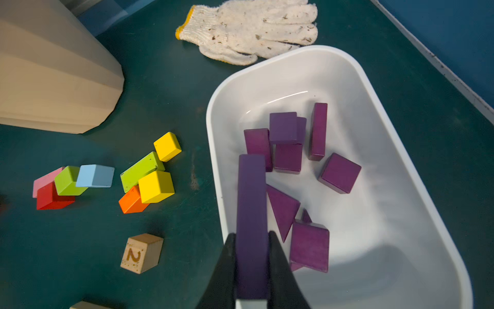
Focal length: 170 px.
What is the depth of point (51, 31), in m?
0.212
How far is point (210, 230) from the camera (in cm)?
22.3
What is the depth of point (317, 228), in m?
0.145
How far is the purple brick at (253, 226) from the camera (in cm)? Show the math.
Actual size ≈ 1.5 cm
Edges: (236, 226), (267, 226)
Apparent size = 267 - 236 = 31 px
Distance = focal length × actual size / apparent size = 170 × 1.5 / 31 = 8.2 cm
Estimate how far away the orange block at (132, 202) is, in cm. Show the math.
Actual size ≈ 3.1 cm
Edges: (126, 192), (139, 212)
Apparent size = √((139 - 126)² + (212 - 192)²) = 24 px
Distance = focal length × actual size / apparent size = 170 × 3.1 / 24 = 22.0 cm
